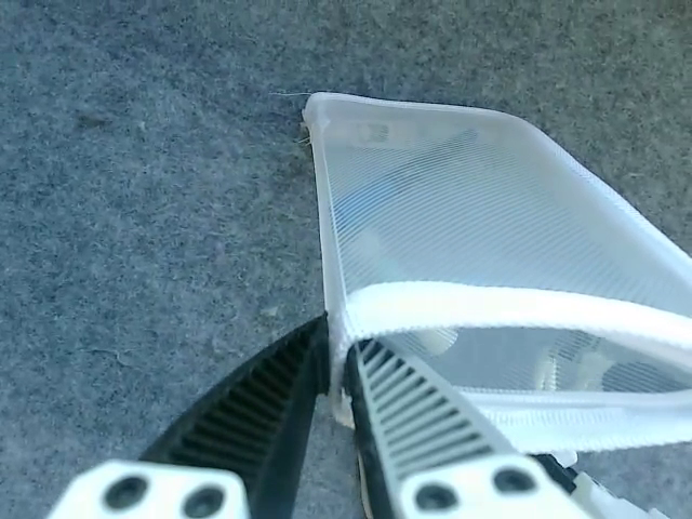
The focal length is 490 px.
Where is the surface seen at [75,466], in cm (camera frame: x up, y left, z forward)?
(-11.8, 15.3, 27.8)

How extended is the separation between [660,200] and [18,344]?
394mm

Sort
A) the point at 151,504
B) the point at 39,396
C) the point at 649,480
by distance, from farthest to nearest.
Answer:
the point at 649,480, the point at 39,396, the point at 151,504

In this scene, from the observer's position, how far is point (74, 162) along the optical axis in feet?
0.934

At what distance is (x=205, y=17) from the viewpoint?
29.4cm

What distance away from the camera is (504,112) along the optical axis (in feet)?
0.993

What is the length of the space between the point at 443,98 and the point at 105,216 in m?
0.214

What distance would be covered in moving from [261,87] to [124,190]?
10.1cm

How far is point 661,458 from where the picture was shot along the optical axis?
302mm

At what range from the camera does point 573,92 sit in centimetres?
30.8

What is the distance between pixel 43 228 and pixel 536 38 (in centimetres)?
31.9

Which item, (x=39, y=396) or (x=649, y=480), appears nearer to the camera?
(x=39, y=396)

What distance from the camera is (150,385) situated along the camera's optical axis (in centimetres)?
28.3

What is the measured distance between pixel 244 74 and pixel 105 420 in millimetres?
217

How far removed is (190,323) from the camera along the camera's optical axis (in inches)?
11.24

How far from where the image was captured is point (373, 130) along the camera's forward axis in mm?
286

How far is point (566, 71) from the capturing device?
308 mm

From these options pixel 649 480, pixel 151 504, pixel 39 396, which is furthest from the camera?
pixel 649 480

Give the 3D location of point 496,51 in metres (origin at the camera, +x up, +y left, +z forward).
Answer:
(0.129, -0.094, 0.306)

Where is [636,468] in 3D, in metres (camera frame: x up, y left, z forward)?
(-0.129, -0.179, 0.301)

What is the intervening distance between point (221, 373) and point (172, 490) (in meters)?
0.222

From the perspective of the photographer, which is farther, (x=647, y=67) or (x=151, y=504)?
(x=647, y=67)

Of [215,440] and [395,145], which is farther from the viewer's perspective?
[395,145]
